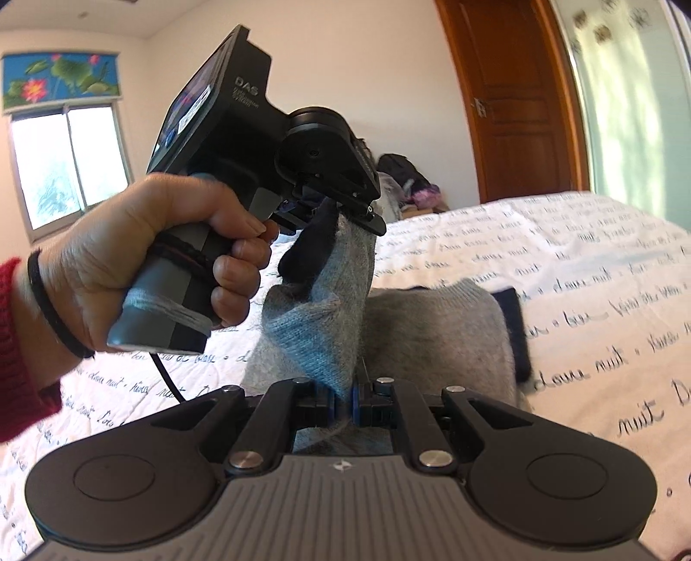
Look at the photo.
> what is distance of the bed @ column 583, row 268 to the camera
Roughly is fine.
Approx. 28 centimetres.
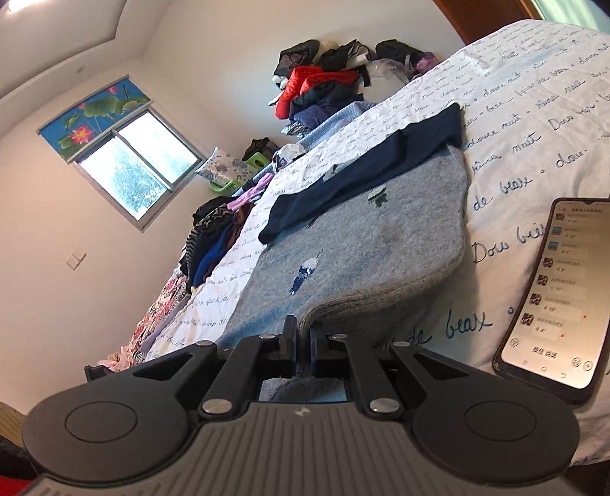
> what is distance of the point at column 288, row 186 to the camera
Roughly is fine.
Approx. 88 centimetres.
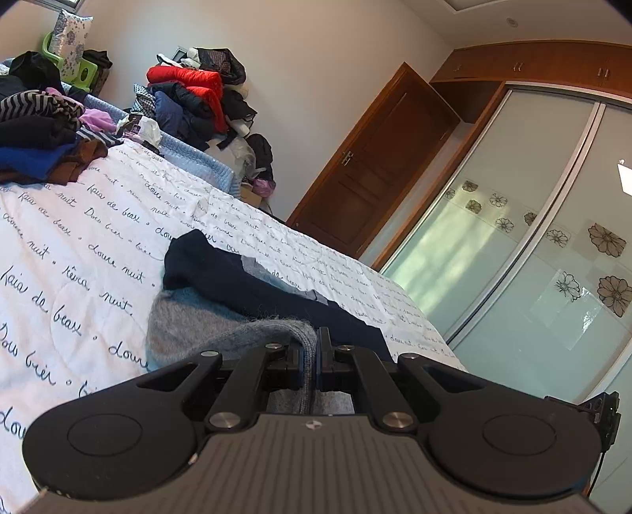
> what is distance of the wooden door @ column 375, row 157 to the camera
Roughly is fine.
Approx. 272 centimetres.
